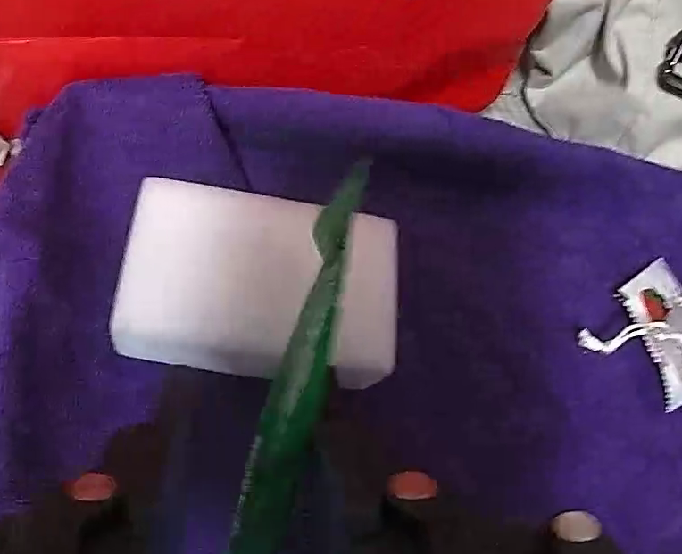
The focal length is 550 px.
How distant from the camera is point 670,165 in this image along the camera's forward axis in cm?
25.4

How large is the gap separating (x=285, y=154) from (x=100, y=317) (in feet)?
0.293

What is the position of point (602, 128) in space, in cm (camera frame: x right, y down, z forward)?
(13.6, -7.2, 25.0)

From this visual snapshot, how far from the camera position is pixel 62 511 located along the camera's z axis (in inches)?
2.74

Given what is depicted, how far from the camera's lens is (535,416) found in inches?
7.65

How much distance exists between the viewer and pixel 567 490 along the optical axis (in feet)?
0.602

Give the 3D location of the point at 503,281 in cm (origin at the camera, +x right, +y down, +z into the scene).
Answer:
(6.7, 0.2, 21.8)

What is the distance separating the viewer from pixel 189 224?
0.150 m

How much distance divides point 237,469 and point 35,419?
61 mm

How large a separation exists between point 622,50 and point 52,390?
0.274 m

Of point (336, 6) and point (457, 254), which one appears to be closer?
point (336, 6)

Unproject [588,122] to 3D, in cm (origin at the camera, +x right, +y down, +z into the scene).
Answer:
(13.0, -7.6, 25.4)

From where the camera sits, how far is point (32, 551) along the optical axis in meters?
0.060

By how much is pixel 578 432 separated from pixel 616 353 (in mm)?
45

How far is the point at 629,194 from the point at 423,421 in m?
0.158

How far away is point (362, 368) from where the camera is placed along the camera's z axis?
15.1cm

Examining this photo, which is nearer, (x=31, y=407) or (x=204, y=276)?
(x=31, y=407)

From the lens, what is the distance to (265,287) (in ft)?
0.492

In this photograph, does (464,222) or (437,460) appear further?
(464,222)

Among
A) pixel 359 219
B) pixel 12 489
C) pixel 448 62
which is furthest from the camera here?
pixel 448 62

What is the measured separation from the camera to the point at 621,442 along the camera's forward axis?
0.200 meters

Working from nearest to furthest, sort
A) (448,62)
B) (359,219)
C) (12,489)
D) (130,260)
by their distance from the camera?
(12,489)
(130,260)
(359,219)
(448,62)

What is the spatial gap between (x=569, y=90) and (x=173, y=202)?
0.212 meters
